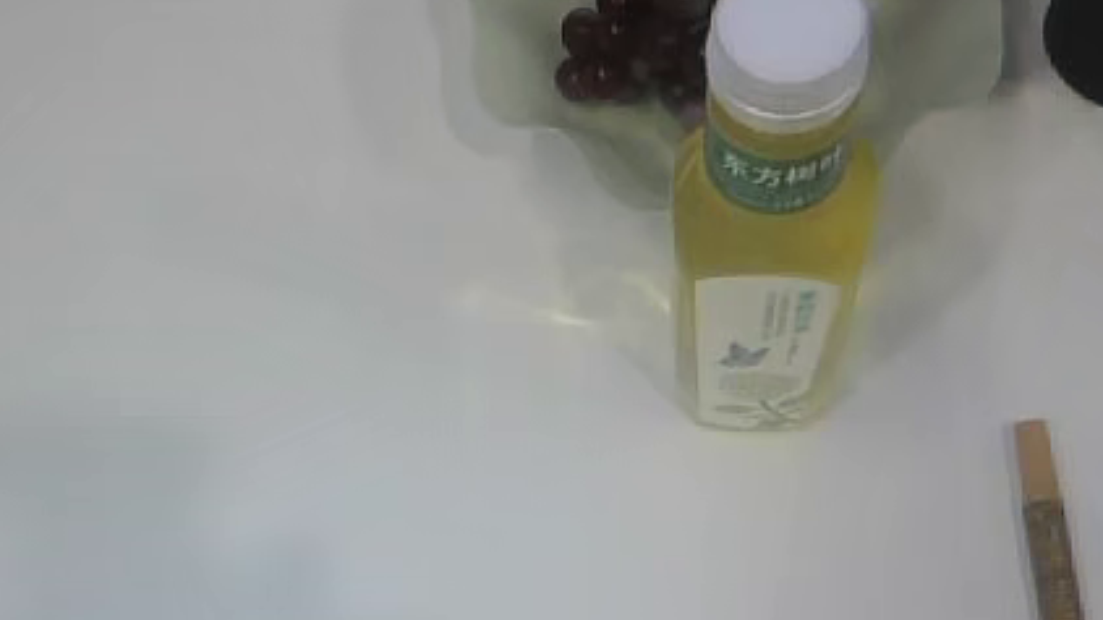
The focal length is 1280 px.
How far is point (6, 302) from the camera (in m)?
0.548
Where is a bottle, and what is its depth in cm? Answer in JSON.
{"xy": [774, 187], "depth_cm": 35.5}
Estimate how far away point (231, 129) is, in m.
0.568
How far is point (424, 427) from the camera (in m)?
0.511
